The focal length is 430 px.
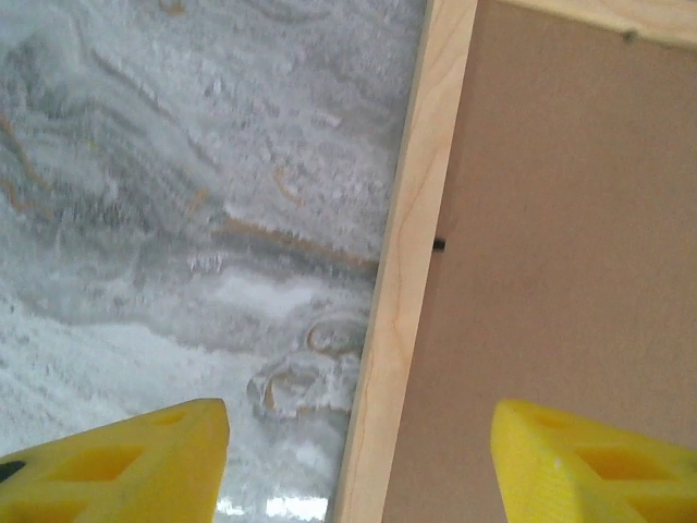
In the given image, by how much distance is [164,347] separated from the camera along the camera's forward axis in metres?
0.153

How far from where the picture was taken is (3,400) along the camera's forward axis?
147 mm

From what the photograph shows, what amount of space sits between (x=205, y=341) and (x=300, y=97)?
9.5 centimetres

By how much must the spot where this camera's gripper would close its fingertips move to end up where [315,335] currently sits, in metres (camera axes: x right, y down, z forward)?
(-0.016, -0.008, 0.066)

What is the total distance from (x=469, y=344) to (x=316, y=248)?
70 mm

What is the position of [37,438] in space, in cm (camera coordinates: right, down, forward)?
(-11.1, 6.2, 14.9)

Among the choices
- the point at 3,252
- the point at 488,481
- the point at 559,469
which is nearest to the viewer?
the point at 559,469

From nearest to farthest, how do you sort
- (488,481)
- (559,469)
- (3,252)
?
(559,469), (3,252), (488,481)

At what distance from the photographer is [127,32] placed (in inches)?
5.83

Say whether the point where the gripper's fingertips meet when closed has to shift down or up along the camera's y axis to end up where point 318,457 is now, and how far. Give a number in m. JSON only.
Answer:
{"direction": "down", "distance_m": 0.038}

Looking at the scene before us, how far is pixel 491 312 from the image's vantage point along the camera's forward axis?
0.545 ft

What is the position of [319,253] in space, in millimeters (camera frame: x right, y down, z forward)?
(-13, -3, 158)

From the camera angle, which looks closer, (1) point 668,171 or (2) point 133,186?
(2) point 133,186

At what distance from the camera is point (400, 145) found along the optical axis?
160 mm

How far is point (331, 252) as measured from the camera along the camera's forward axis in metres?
0.159

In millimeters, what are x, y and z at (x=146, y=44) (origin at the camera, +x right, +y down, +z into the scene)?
(-73, -77, 149)

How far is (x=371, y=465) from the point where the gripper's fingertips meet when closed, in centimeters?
7.3

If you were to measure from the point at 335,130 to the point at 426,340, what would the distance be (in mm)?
86

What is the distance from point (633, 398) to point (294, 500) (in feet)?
0.466

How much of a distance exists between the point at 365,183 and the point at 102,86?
0.322 feet

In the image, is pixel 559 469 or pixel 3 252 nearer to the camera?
pixel 559 469

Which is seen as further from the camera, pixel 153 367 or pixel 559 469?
pixel 153 367

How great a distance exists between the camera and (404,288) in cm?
15.6

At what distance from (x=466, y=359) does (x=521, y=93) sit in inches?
4.14

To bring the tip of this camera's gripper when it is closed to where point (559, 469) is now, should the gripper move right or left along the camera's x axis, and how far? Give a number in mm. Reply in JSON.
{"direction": "right", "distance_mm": 30}

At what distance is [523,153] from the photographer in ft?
0.543

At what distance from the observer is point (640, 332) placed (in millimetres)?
173
